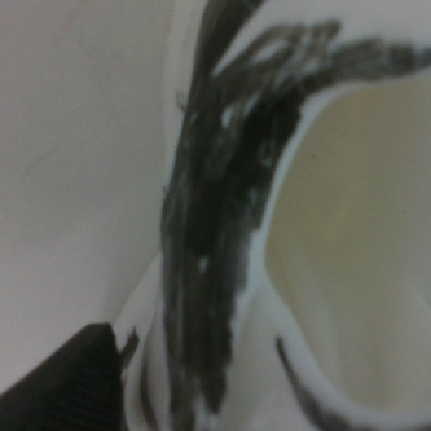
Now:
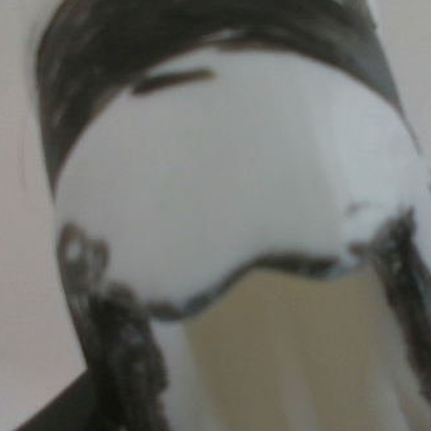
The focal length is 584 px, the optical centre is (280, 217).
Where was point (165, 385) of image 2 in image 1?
moved
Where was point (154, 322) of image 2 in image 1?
moved
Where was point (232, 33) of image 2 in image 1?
out of view
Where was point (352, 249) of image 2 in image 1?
moved
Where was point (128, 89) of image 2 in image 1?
out of view
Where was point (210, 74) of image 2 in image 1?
out of view
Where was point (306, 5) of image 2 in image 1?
out of view
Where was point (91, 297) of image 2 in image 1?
on the gripper
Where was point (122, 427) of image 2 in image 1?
on the gripper
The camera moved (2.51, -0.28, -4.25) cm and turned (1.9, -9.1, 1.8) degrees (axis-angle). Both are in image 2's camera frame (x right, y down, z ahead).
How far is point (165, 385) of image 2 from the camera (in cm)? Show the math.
Same point in image 1: it moved, so can't triangulate
Estimated depth ≈ 7.3 cm
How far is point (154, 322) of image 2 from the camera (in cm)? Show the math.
Same point in image 1: it moved, so can't triangulate
Estimated depth ≈ 7.1 cm
